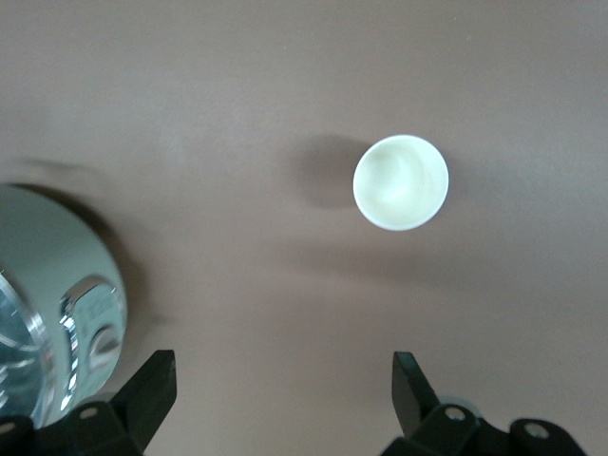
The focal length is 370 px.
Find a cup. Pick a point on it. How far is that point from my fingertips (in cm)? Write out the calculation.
Where the fingertips would meet: at (283, 371), depth ≈ 16.4 cm
Cup: at (402, 178), depth ≈ 32.6 cm
Forward = object depth − fingertip depth = 32.6 − 16.4 = 16.2 cm
Right of the fingertips ≈ 9.5 cm
Down from the fingertips ≈ -11.0 cm
Straight-line distance = √(forward² + right² + down²) = √(16.2² + 9.5² + (-11.0)²) = 21.8 cm
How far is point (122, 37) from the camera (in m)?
0.354
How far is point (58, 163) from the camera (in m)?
0.380
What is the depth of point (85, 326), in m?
0.311
